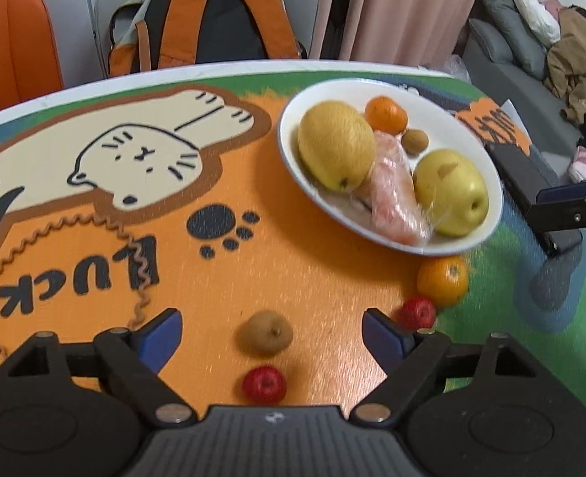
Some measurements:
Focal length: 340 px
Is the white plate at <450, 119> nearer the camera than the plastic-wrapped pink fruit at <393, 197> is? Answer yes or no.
no
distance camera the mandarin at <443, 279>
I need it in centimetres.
21.4 cm, roughly.
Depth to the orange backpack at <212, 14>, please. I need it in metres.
0.517 m from the camera.
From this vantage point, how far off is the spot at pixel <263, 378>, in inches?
Around 6.9 in.
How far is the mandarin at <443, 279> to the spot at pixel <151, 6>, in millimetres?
663 mm
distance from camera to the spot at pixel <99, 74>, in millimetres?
Depth: 760 mm.
